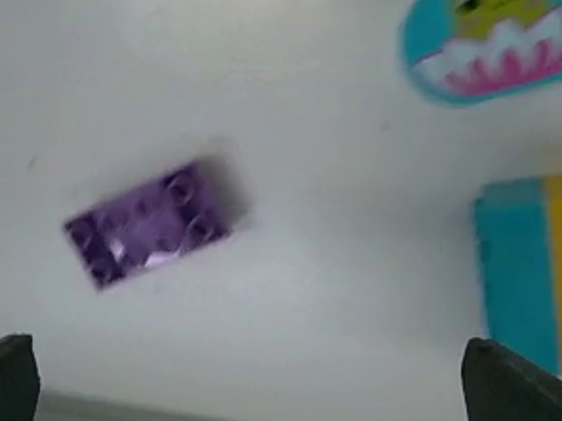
**Tell me how far into the scene the purple brick sits, measured from the camera.
A) 22.4 inches
B) 11.2 inches
C) 45.0 inches
D) 90.2 inches**
B

**width of the purple brick?
A) 2.3 inches
B) 1.1 inches**
B

